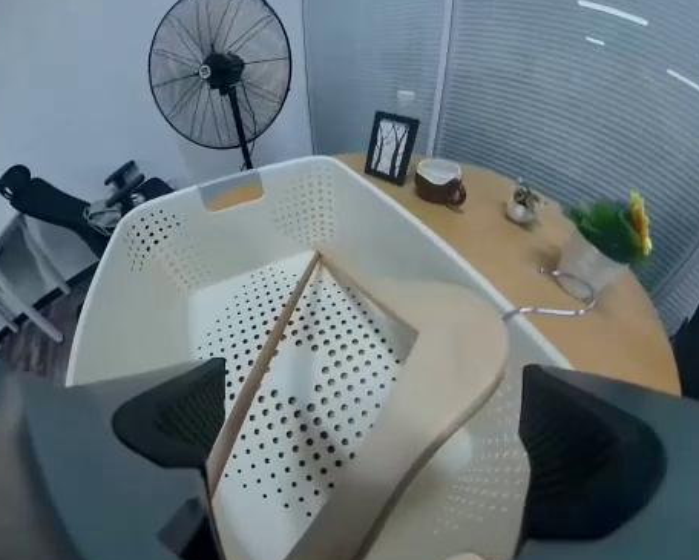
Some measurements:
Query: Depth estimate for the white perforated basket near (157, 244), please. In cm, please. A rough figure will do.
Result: Roughly 22cm.
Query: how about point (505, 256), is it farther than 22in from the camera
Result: no
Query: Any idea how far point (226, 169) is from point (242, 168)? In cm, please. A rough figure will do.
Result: About 13cm apart.
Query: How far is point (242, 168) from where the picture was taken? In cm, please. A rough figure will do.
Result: 159cm or so.
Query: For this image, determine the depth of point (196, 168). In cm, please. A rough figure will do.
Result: Estimated at 138cm.
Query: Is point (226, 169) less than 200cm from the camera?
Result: yes
